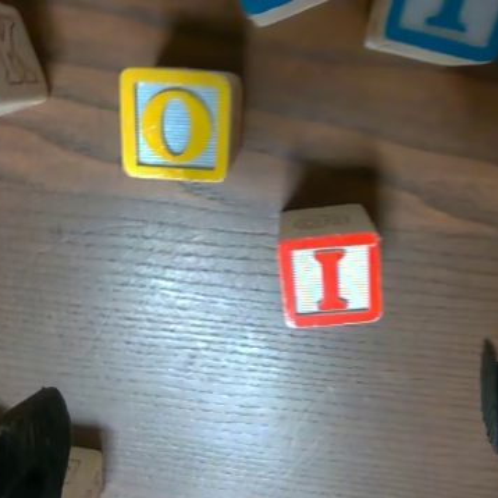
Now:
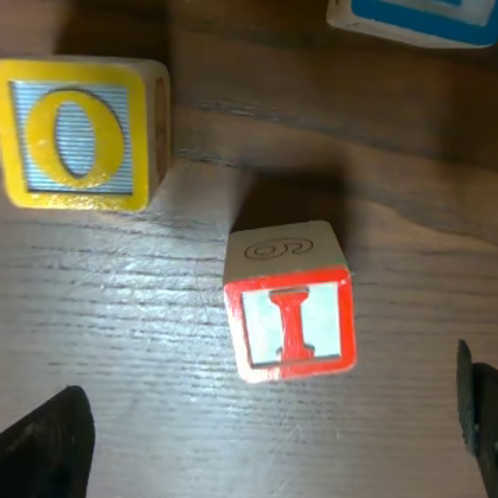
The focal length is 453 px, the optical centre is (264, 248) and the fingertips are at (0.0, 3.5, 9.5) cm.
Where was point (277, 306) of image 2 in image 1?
[318, 264]
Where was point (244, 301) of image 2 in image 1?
[292, 258]
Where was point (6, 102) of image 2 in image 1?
[131, 98]
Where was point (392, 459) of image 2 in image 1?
[414, 425]
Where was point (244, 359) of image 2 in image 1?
[290, 308]
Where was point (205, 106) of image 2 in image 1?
[268, 109]
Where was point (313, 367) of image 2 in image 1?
[346, 318]
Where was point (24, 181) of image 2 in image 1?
[136, 157]
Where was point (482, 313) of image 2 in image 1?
[492, 292]
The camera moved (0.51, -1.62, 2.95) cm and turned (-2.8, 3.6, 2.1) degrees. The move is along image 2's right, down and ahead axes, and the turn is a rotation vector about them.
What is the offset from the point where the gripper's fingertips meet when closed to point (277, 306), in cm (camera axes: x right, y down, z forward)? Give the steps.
Match in image 1: (318, 264)
Lens distortion: small
With the camera's turn undone = (318, 264) rotated by (2.8, -3.6, -2.1) degrees = (289, 240)
Parallax in y = 240 − 306 = -66 px
Pixels from centre = 240 − 248 = -8 px
Depth = (focal length × move down − pixels from centre × move ahead) / parallax = (453 × (-1.62) − (-8) × 2.95) / (-66) = (-733.86 − (-23.6)) / (-66) = -710.26 / (-66) = 10.8 cm
Right of the camera = (x − centre x) × depth / focal length = (277 − 264) × 10.8 / 453 = 0.3 cm
Down from the camera = (y − centre y) × depth / focal length = (306 − 248) × 10.8 / 453 = 1.4 cm
Offset = (right, down, depth) − fingertips = (0.3, 1.4, 10.8) − (0.0, 3.5, 9.5) = (0.3, -2.1, 1.3) cm
Between the fingers? no
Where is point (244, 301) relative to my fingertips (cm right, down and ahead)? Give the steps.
Match in image 1: (292, 258)
Lens distortion: small
With the camera's turn undone = (292, 258) rotated by (2.8, -3.6, -2.1) degrees = (263, 235)
Parallax in y = 235 − 301 = -66 px
Pixels from centre = 235 − 248 = -13 px
Depth = (focal length × move down − pixels from centre × move ahead) / parallax = (453 × (-1.62) − (-13) × 2.95) / (-66) = (-733.86 − (-38.35)) / (-66) = -695.51 / (-66) = 10.5 cm
Right of the camera = (x − centre x) × depth / focal length = (244 − 264) × 10.5 / 453 = -0.5 cm
Down from the camera = (y − centre y) × depth / focal length = (301 − 248) × 10.5 / 453 = 1.2 cm
Offset = (right, down, depth) − fingertips = (-0.5, 1.2, 10.5) − (0.0, 3.5, 9.5) = (-0.5, -2.3, 1.0) cm
Between the fingers? no
